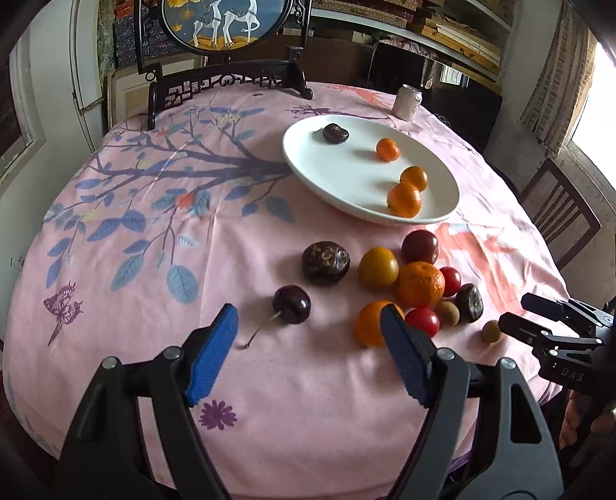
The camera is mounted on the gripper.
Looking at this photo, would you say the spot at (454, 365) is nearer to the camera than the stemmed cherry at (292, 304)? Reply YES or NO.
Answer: YES
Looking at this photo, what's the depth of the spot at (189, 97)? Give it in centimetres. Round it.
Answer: 42cm
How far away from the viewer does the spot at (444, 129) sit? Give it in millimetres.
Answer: 523mm
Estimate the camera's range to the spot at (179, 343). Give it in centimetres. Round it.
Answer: 15cm
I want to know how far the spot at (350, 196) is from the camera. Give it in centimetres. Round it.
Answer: 27cm
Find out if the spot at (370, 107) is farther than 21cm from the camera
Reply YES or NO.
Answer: YES
